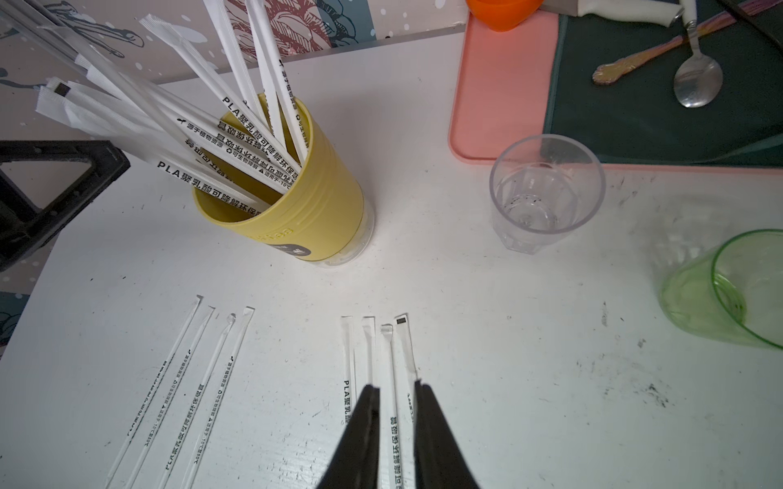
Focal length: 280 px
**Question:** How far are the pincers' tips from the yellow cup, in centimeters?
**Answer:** 17.5 centimetres.

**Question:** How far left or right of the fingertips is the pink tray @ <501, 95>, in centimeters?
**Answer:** 13.7 centimetres to the right.

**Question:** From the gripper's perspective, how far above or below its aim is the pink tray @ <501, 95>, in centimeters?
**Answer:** 8.7 centimetres up.

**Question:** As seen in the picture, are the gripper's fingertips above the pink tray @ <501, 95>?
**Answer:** No.

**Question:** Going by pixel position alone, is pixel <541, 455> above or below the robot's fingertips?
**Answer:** Below.

